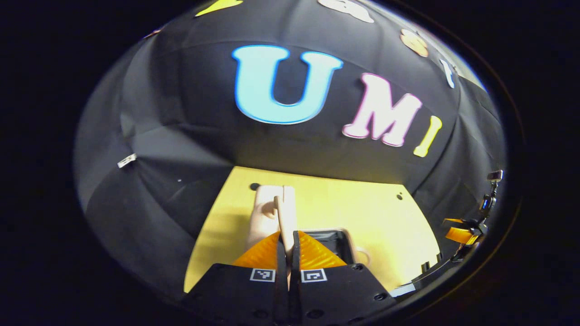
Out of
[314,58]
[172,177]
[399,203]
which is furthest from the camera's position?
[399,203]

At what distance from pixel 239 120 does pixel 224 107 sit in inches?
3.07

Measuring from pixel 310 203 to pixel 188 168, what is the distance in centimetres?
63.6

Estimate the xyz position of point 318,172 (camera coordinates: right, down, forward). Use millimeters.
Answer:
(128, 38, 745)

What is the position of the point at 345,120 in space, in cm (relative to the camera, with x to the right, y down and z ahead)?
(19.3, -19.1, 49.7)

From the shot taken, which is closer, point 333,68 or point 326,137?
point 333,68

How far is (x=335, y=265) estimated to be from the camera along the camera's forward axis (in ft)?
0.235

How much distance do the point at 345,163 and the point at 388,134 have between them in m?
0.265

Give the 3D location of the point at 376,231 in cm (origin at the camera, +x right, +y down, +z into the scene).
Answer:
(37.8, 33.6, 52.8)

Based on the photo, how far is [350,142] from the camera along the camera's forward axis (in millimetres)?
576

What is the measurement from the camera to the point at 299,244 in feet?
0.339

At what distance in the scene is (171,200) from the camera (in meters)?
0.525

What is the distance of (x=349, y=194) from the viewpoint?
0.725 metres

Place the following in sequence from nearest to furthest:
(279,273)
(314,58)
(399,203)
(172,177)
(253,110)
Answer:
(279,273), (314,58), (253,110), (172,177), (399,203)

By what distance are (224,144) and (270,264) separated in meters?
0.615

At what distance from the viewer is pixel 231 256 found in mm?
360

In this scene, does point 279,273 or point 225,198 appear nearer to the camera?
point 279,273

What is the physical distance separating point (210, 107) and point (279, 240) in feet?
1.743

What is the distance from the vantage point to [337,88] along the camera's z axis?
40.4cm

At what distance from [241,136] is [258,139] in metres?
0.071

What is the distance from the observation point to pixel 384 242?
1.546ft

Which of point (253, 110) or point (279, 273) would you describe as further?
point (253, 110)

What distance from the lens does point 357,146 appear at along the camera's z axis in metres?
0.589
